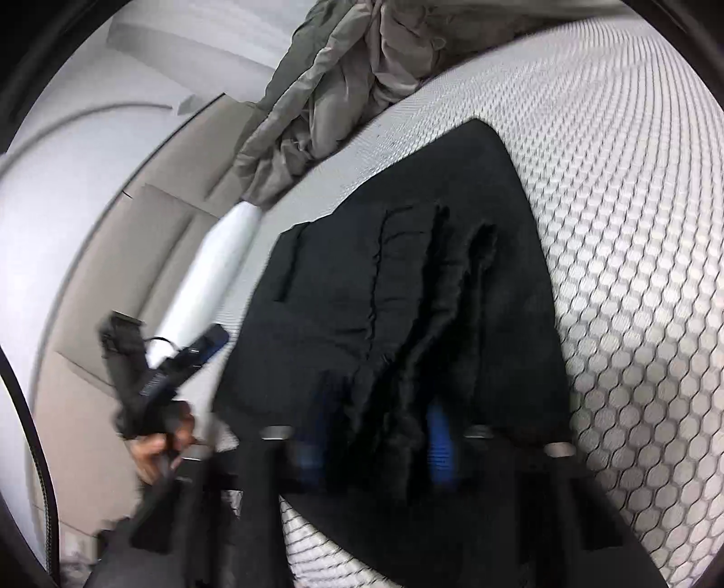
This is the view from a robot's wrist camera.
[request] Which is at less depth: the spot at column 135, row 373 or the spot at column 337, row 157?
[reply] the spot at column 135, row 373
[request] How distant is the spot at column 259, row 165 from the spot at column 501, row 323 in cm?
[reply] around 77.0 cm
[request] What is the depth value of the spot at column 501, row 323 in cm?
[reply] around 12.1 cm
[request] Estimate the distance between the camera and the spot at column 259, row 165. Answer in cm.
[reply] around 66.7 cm
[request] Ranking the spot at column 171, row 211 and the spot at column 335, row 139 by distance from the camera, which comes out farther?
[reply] the spot at column 171, row 211
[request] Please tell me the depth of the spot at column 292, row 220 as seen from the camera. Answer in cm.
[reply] around 54.3 cm
